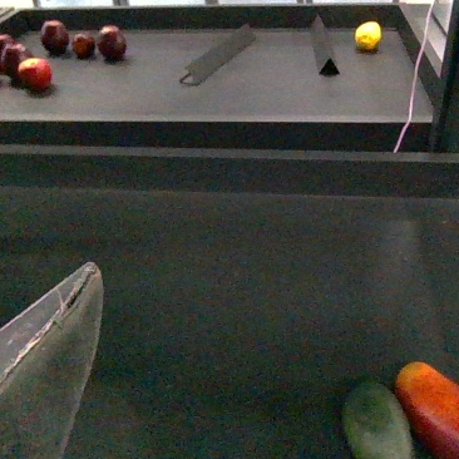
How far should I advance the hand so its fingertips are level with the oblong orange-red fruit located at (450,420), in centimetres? 20.1 centimetres
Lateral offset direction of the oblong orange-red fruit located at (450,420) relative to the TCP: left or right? Right
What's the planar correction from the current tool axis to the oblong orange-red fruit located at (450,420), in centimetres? Right by 15.9 centimetres, then down by 35.1 centimetres
